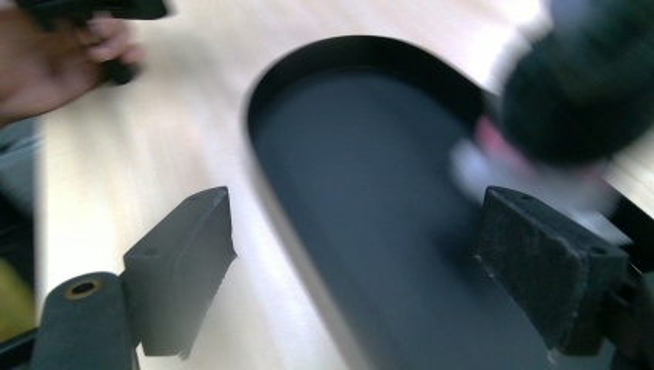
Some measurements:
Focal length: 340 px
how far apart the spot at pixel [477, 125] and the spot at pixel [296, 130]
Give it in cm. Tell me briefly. Around 12.8 cm, point to point.
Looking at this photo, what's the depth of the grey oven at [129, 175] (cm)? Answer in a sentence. I don't see the grey oven anywhere in the frame.
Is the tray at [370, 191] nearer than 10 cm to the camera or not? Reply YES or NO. NO
